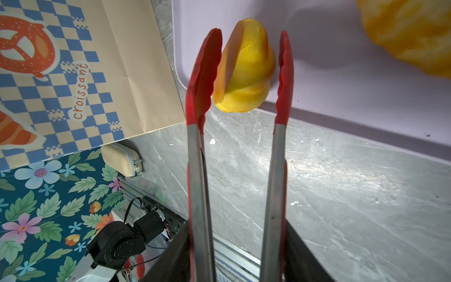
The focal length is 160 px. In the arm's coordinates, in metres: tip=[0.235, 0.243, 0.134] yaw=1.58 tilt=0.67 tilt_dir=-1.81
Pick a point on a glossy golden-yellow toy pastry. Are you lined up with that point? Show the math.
Glossy golden-yellow toy pastry: at (246, 70)
Spot straight below the gripper: (297, 155)
Gap right in the picture ≈ -0.033 m
Gap up in the picture ≈ 0.084 m
Picture right, in the arm's axes = (cos(yaw), sin(yaw)) = (cos(1.58), sin(1.58)) = (-0.009, 1.000)
Picture up, in the arm's axes = (-sin(yaw), cos(yaw)) = (-1.000, -0.009)
Move = gap right × picture right + gap up × picture up = -0.033 × (-0.009, 1.000) + 0.084 × (-1.000, -0.009) = (-0.084, -0.034) m
Goal = tip + move = (0.235, 0.243) + (-0.084, -0.034) = (0.151, 0.209) m
Length of the move = √((-0.084)² + (-0.034)²) = 0.091 m
Lined up (within 0.02 m)? 0.091 ≥ 0.02, so no
